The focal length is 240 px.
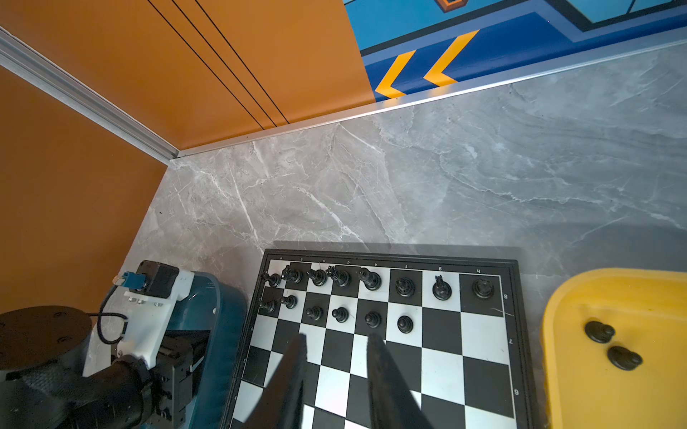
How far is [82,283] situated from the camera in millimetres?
521

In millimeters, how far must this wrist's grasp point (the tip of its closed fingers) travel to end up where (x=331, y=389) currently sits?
206

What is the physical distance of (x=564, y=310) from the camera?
0.702ft

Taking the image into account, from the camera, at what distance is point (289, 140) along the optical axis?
1.596ft

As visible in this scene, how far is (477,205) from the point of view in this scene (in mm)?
287

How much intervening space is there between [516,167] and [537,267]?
4.40 inches

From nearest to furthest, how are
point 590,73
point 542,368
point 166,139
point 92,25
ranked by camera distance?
point 542,368 < point 590,73 < point 92,25 < point 166,139

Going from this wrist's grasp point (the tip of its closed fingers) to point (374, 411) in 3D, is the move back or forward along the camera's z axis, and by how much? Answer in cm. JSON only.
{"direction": "back", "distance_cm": 2.2}

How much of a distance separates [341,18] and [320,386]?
44.3 cm

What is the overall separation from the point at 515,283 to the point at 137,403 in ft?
1.184

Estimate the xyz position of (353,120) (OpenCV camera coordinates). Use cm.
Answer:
(3.2, -14.7, 43.4)

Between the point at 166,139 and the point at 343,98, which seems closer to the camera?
the point at 343,98

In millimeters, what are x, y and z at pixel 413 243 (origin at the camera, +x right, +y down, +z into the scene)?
(98, 42, 301)

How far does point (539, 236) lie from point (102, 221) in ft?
2.684

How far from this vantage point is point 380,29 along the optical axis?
0.347m

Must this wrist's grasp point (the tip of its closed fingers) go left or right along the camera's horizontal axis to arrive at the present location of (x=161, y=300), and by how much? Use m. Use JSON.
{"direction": "left", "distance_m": 0.175}

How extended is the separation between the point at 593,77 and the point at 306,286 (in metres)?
0.430

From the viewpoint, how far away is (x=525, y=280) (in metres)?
0.239

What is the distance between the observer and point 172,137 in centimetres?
66.5

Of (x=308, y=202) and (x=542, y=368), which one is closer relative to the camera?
(x=542, y=368)

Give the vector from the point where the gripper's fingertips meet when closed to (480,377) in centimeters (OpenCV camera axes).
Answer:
(12.8, 8.9, 11.5)

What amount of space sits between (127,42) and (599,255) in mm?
720

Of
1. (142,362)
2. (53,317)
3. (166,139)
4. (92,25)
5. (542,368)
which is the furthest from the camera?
(166,139)

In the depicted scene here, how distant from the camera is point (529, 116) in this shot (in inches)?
12.02

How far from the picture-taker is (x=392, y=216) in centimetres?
32.8

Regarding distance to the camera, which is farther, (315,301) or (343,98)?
(343,98)

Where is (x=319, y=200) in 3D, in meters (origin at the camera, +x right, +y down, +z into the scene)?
(-0.025, -0.011, 0.392)
